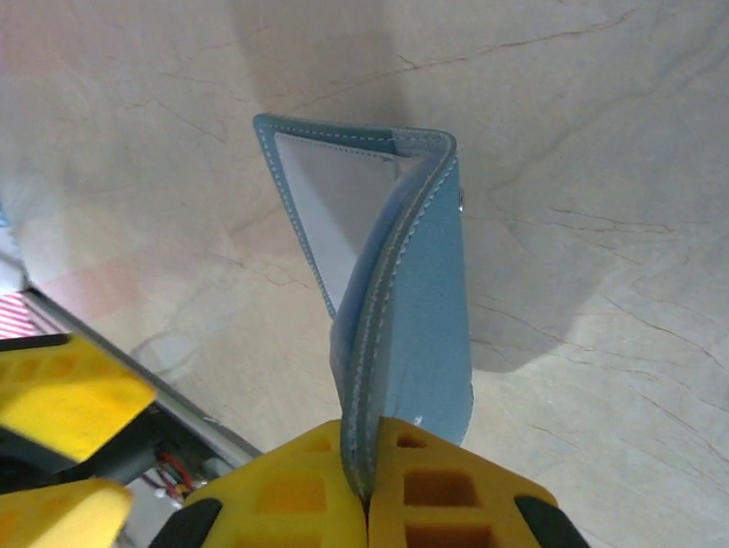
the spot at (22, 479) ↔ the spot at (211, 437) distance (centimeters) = 19
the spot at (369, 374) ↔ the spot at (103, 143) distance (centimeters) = 31
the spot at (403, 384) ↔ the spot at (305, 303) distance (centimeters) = 14
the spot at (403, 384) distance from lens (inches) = 4
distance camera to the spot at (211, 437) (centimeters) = 37
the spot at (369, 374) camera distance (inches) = 3
